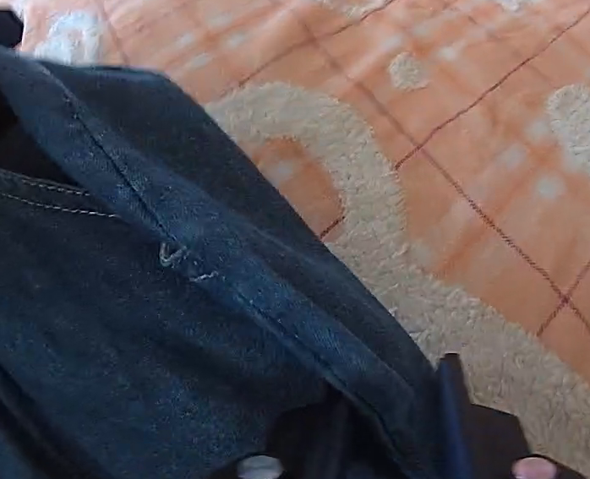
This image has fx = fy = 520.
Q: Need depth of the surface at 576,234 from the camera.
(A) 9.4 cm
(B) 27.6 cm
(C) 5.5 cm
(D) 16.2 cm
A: (D) 16.2 cm
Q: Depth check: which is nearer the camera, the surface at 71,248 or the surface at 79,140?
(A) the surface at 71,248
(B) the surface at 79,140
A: (B) the surface at 79,140
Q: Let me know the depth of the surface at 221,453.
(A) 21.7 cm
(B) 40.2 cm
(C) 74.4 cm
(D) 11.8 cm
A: (D) 11.8 cm
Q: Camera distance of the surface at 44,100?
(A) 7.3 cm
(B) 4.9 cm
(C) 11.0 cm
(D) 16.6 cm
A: (C) 11.0 cm
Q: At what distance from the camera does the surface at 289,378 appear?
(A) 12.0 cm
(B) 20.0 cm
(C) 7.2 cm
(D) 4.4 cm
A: (A) 12.0 cm
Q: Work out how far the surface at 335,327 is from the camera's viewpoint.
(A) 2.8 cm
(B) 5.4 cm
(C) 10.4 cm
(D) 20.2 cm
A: (C) 10.4 cm
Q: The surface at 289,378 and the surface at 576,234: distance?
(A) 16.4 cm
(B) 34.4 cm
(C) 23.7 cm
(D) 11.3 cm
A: (D) 11.3 cm
